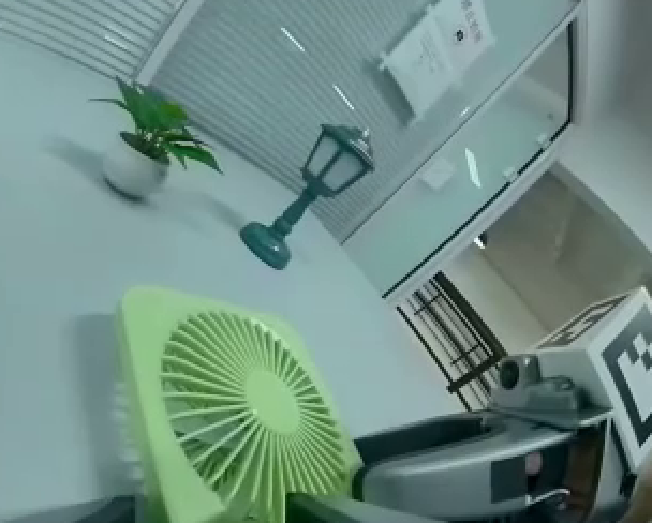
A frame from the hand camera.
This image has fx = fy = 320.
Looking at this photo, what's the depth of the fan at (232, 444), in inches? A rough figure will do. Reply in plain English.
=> Looking through the camera, the fan at (232, 444) is about 4 in away.
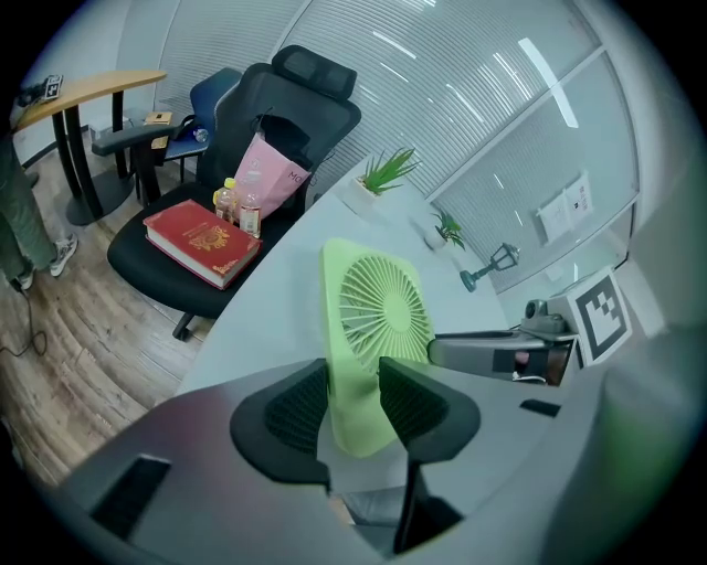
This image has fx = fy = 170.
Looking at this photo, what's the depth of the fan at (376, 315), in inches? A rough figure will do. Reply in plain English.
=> Looking through the camera, the fan at (376, 315) is about 5 in away.
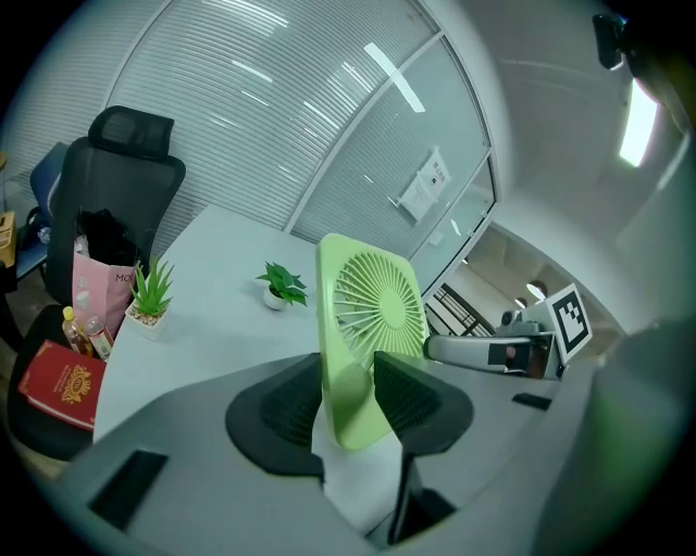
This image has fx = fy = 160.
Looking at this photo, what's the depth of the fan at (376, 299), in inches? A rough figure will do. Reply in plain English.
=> Looking through the camera, the fan at (376, 299) is about 5 in away.
